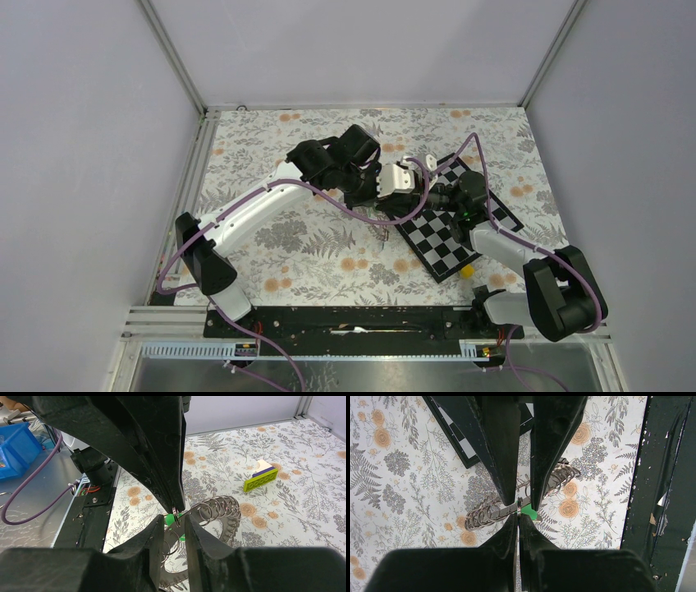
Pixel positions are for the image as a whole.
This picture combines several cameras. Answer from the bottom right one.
the black base rail at (664, 477) distance (gripper tips) (m): 0.319
